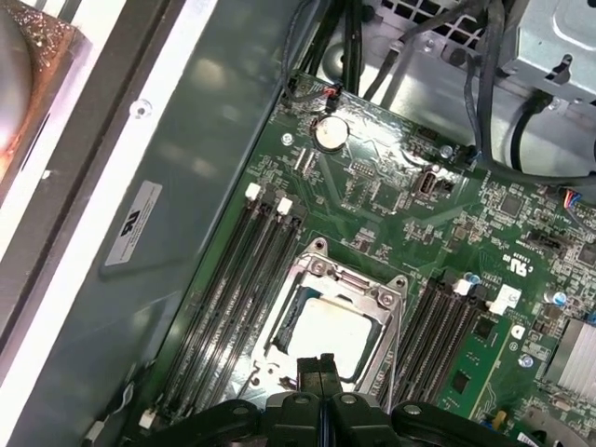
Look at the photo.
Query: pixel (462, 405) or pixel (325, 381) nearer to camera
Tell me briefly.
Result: That would be pixel (325, 381).
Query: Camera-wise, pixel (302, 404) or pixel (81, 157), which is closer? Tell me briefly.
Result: Pixel (81, 157) is nearer.
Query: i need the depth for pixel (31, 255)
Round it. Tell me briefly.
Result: Estimated at 8 centimeters.
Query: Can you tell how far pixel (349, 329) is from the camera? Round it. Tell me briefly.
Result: Looks like 22 centimeters.
